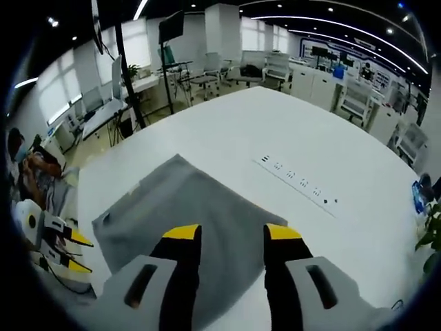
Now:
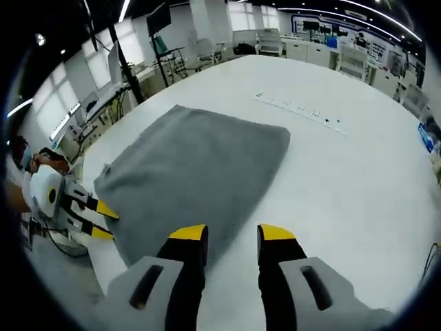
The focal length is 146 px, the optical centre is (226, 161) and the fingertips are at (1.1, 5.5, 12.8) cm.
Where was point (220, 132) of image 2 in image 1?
[219, 210]
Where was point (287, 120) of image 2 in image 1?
[288, 199]
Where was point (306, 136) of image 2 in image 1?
[303, 221]
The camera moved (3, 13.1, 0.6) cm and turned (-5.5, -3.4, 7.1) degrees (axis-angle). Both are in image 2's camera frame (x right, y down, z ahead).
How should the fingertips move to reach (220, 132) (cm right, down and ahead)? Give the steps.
In image 1: (219, 210)
Lens distortion: small
With the camera's turn undone = (219, 210) rotated by (5.5, 3.4, -7.1) degrees = (233, 195)
Disparity in y = 195 - 132 = 63 px
Pixels from centre = 195 - 161 = 34 px
Depth = (focal length * move down - pixels from centre * move ahead) / disparity = (146 * 13.1 - 34 * 0.6) / 63 = (1912.6 - 20.4) / 63 = 1892.2 / 63 = 30.0 cm
Right of the camera: about -1.4 cm
Down from the camera: about -6.1 cm
From the fingertips = (right, down, depth) - fingertips = (-1.4, -6.1, 30.0) - (1.1, 5.5, 12.8) = (-2.5, -11.6, 17.2) cm
Between the fingers? no
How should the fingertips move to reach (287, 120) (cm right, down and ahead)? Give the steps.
In image 1: (288, 199)
Lens distortion: too large to triangulate
Depth by eye: about 28.5 cm
Right of the camera: about 13.0 cm
Down from the camera: about -8.9 cm
From the fingertips = (right, down, depth) - fingertips = (13.0, -8.9, 28.5) - (1.1, 5.5, 12.8) = (11.9, -14.4, 15.7) cm
Between the fingers? no
